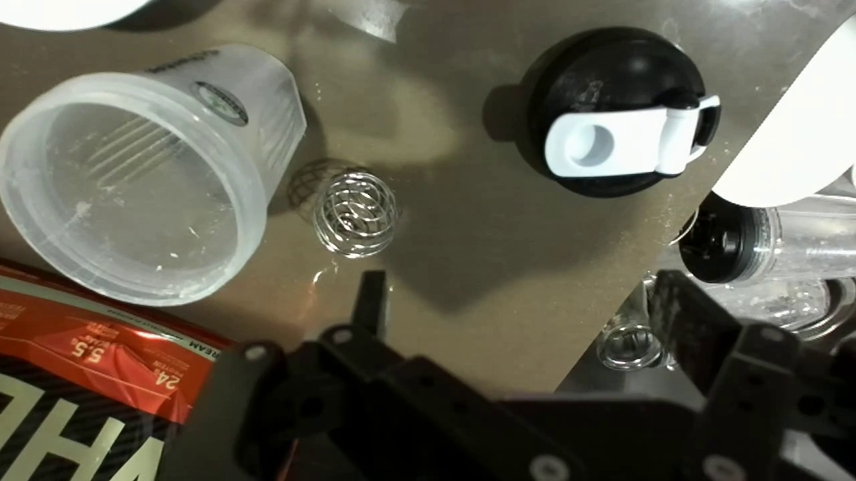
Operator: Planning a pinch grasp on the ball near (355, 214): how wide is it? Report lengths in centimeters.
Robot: 5.5
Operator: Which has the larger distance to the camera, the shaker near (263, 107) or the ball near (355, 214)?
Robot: ball
